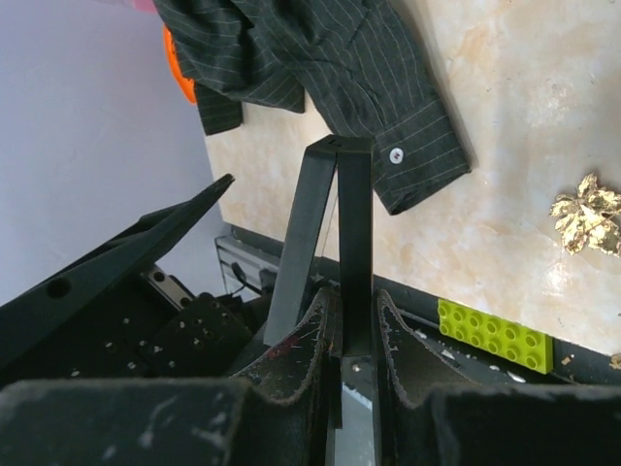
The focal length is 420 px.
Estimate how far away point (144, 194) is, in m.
0.703
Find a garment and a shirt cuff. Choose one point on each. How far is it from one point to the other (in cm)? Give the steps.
Garment: pixel (264, 49), depth ≈ 37.6 cm
Shirt cuff: pixel (418, 155), depth ≈ 29.8 cm
Difference in the image plane ≈ 17.1 cm
Depth difference = 37.6 − 29.8 = 7.8 cm
Straight-line distance = √(difference in the image plane² + depth difference²) = √(17.1² + 7.8²) = 18.8 cm
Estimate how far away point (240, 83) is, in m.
0.390
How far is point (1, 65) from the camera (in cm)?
57.0
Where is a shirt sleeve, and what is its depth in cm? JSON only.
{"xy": [342, 41], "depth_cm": 33.9}
